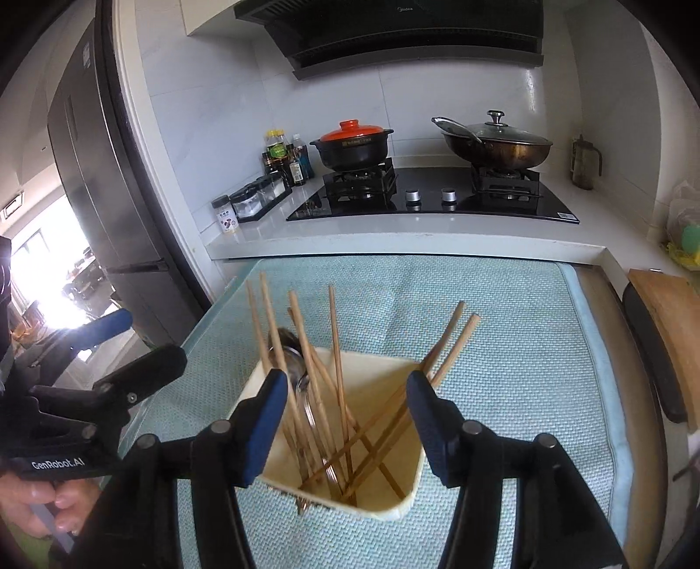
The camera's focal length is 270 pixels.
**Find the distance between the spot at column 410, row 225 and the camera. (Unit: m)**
About 0.534 m.

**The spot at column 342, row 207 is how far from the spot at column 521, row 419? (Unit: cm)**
About 61.9 cm.

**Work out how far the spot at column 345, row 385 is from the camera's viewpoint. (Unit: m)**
About 0.241 m.

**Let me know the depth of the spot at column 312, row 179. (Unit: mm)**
About 1028 mm.

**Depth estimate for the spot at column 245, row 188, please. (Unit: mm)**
About 737 mm.

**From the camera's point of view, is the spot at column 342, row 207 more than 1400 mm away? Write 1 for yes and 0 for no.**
0

